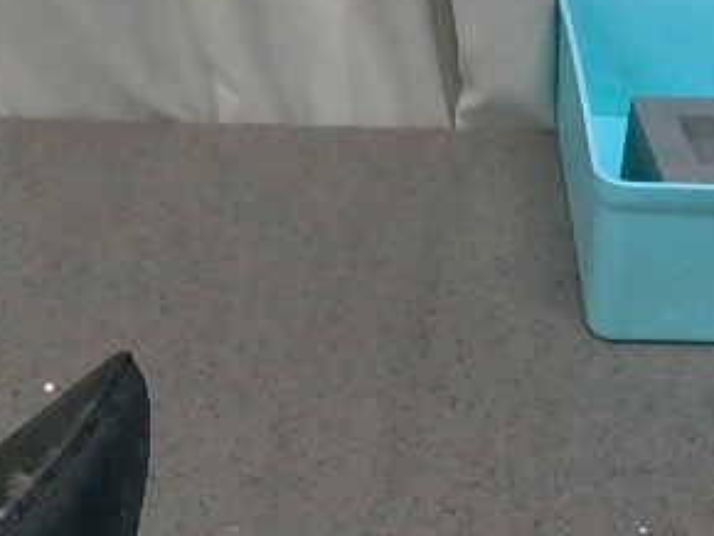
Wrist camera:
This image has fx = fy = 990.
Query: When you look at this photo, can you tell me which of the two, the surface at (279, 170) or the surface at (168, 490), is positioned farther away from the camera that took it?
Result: surface at (279, 170)
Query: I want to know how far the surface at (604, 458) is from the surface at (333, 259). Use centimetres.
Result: 19.0
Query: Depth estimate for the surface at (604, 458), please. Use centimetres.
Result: 42.5
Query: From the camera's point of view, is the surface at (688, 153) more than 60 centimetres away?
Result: nope
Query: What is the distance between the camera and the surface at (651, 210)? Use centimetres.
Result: 41.7
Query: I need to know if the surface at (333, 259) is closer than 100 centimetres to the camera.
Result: yep
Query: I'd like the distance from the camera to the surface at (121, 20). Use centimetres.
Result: 62.5
